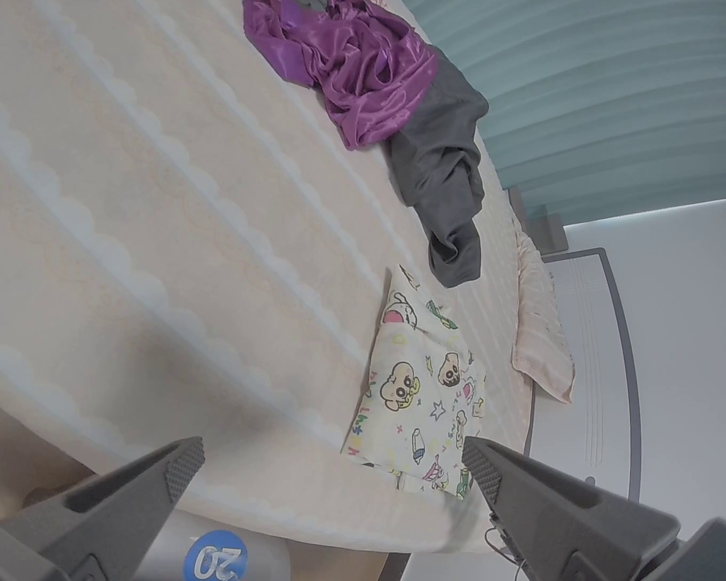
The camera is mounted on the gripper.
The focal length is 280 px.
From the camera's point of view, is the spot at pixel (x=203, y=233) more than 8cm away? Reply YES or NO. YES
What depth does the camera see the spot at pixel (x=352, y=316) at? (Unit: centimeters) Roughly is fine. Just the number. 25
Kindly provide the distance between the spot at pixel (x=537, y=443) and the spot at pixel (x=195, y=503). (Unit: centimeters) Roughly is fine. Just the number. 118
